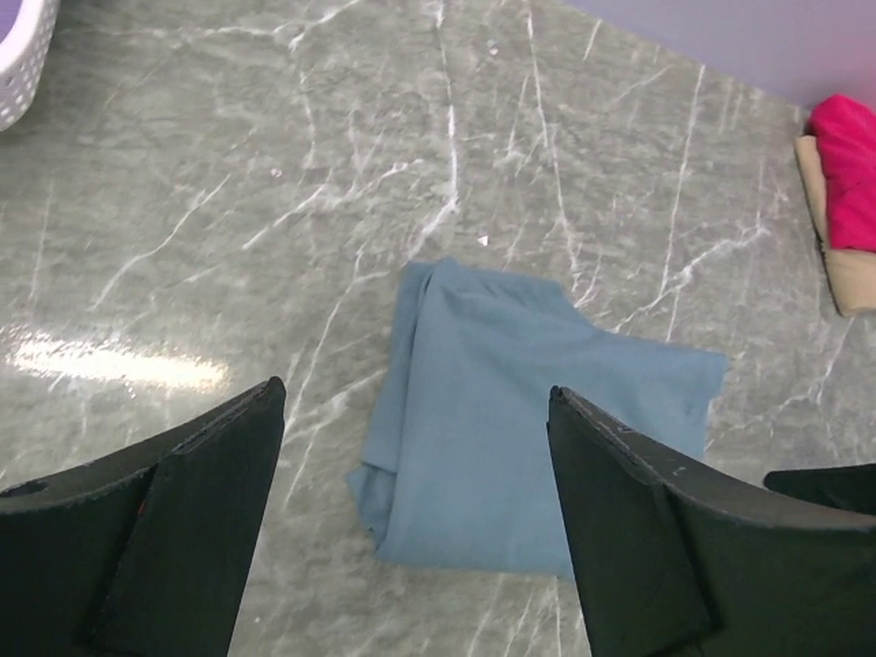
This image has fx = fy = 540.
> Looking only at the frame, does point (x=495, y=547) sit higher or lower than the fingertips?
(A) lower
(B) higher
(A) lower
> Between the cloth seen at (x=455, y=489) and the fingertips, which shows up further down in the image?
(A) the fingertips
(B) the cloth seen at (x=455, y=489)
(B) the cloth seen at (x=455, y=489)
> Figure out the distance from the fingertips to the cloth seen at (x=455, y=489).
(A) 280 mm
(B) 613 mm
(A) 280 mm
